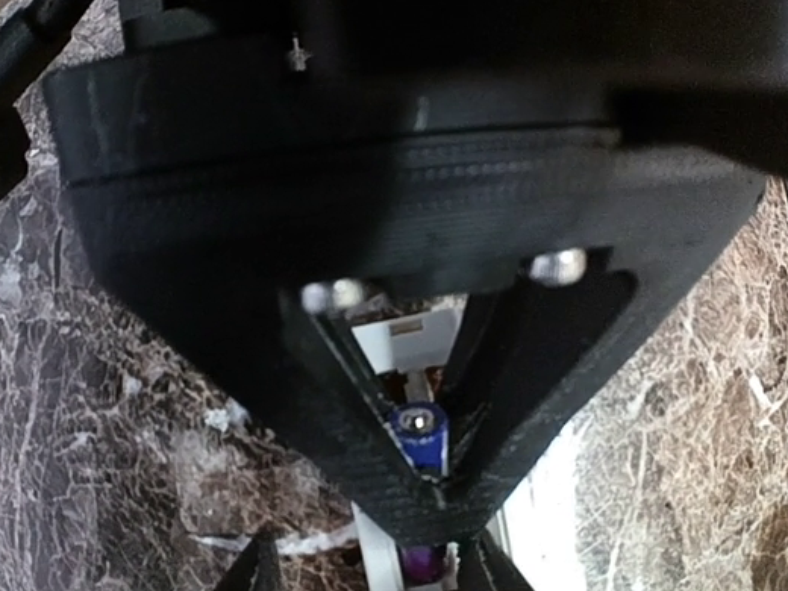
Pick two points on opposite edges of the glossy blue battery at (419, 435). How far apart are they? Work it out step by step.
Actual span ≈ 1.1 cm
Edges: (419, 403), (419, 469)
Apparent span = 469 − 403 = 66 px
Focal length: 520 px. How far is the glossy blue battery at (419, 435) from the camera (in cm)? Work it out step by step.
Depth = focal length × actual span / apparent span = 520 × 1.1 / 66 = 8.7 cm
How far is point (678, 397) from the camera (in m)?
0.117
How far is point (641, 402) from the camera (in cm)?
11.8
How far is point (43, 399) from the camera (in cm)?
12.1
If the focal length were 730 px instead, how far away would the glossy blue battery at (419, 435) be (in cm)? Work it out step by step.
Depth = focal length × actual span / apparent span = 730 × 1.1 / 66 = 12.2 cm
